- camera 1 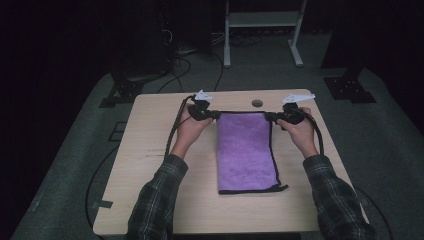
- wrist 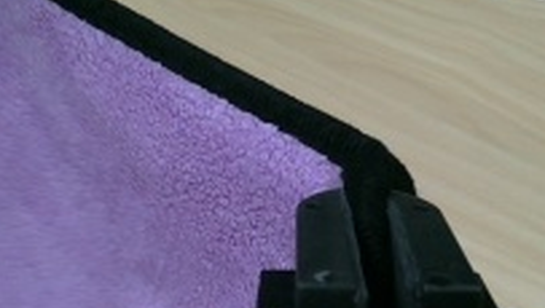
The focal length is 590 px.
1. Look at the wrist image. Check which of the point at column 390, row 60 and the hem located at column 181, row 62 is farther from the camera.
point at column 390, row 60
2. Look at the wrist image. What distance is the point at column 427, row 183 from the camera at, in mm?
244
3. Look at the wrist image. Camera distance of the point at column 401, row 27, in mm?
326
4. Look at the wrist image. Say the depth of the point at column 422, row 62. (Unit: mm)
301
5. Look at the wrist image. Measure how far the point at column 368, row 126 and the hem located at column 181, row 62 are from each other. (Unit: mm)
150
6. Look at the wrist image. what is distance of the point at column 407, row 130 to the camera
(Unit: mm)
268
